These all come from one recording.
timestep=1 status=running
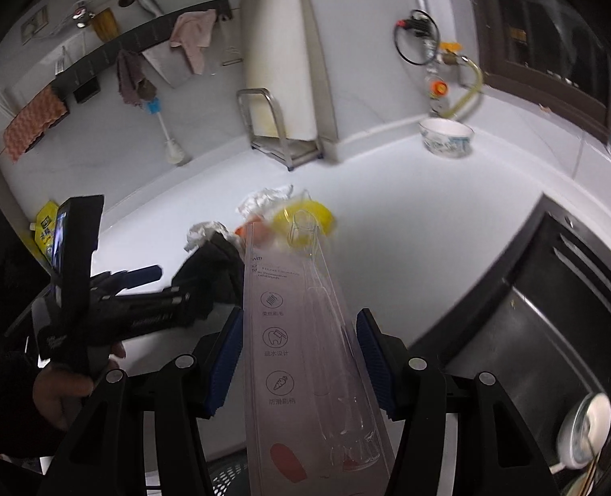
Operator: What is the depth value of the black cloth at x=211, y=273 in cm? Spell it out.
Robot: Twenty-three centimetres
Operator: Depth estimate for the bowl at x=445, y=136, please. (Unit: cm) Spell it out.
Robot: Thirty-seven centimetres
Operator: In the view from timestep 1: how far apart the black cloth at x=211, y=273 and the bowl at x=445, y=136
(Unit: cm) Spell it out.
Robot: Forty-four centimetres
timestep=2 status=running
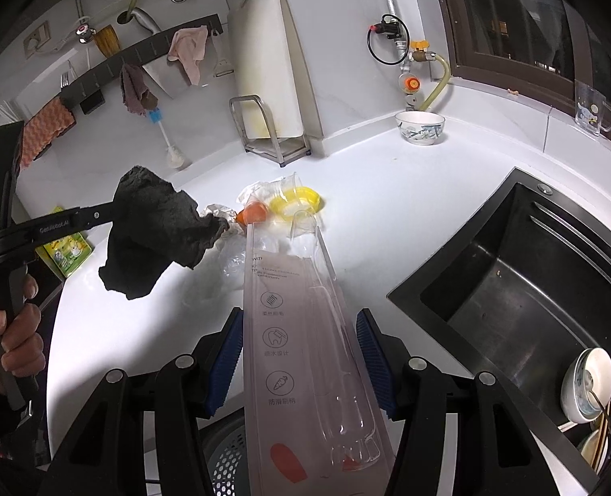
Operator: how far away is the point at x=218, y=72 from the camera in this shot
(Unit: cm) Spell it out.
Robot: Forty-eight centimetres
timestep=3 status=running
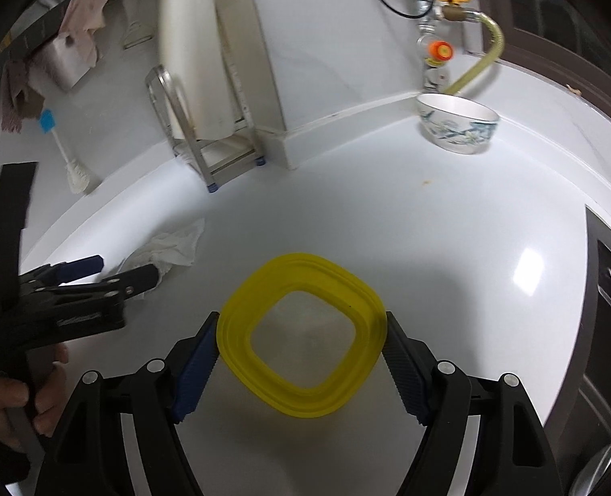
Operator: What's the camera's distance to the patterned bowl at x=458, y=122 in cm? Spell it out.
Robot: Twenty-two centimetres
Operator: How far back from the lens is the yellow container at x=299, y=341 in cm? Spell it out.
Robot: Fourteen centimetres
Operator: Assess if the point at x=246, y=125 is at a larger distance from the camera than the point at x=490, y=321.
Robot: Yes
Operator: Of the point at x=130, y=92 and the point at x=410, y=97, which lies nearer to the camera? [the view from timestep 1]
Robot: The point at x=130, y=92
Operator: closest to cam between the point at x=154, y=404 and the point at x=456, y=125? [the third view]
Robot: The point at x=154, y=404
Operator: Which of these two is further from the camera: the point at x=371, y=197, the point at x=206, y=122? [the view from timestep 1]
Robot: The point at x=206, y=122
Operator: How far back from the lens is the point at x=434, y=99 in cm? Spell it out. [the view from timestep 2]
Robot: Forty-six centimetres
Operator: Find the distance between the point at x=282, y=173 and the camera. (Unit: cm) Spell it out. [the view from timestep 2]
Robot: Forty-nine centimetres
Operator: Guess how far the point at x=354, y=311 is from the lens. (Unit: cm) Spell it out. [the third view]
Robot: Twelve centimetres
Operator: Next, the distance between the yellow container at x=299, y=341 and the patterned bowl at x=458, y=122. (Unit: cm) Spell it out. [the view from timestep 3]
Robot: Twenty-eight centimetres
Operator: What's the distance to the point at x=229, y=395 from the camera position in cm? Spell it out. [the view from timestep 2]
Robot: Twenty centimetres
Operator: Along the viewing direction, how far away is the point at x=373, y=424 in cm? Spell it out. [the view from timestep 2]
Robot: Eight centimetres
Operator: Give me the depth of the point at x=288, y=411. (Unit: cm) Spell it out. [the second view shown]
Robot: Eight centimetres
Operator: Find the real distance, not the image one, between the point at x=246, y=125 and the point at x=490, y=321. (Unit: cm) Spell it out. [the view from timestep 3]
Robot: Thirty centimetres
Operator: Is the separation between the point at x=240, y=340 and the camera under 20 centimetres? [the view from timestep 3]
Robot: Yes
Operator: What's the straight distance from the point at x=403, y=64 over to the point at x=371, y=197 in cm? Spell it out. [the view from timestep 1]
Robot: Thirty-four centimetres
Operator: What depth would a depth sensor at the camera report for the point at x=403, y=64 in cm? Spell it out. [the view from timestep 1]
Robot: Thirty-nine centimetres
